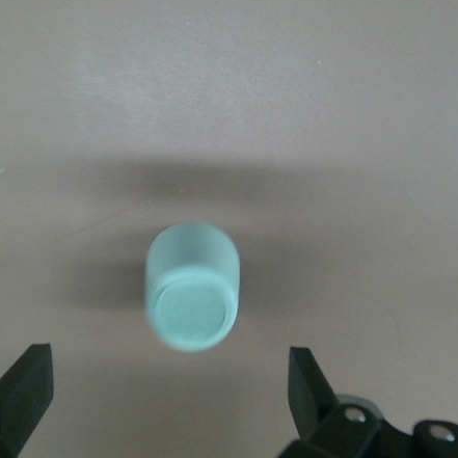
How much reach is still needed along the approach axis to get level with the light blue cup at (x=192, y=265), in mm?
78 millimetres.
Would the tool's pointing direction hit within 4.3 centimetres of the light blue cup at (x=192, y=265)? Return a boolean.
True
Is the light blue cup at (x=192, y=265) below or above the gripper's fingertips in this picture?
Above.
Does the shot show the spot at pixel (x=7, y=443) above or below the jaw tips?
Below.
